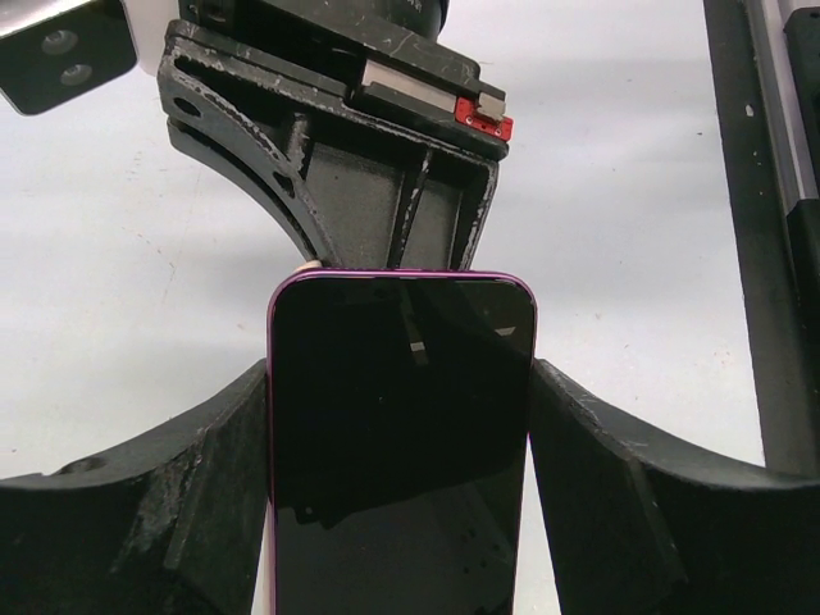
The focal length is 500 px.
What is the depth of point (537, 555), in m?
0.26
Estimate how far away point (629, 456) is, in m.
0.08
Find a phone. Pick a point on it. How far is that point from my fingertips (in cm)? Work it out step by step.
Where the fingertips would meet: at (408, 371), depth ≈ 14.9 cm
Phone: at (400, 368), depth ≈ 13.1 cm
Forward = object depth − fingertip depth = 13.1 − 14.9 = -1.8 cm
Right of the fingertips ≈ -0.2 cm
Down from the fingertips ≈ -0.3 cm
Straight-line distance = √(forward² + right² + down²) = √((-1.8)² + (-0.2)² + (-0.3)²) = 1.8 cm
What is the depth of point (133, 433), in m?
0.33
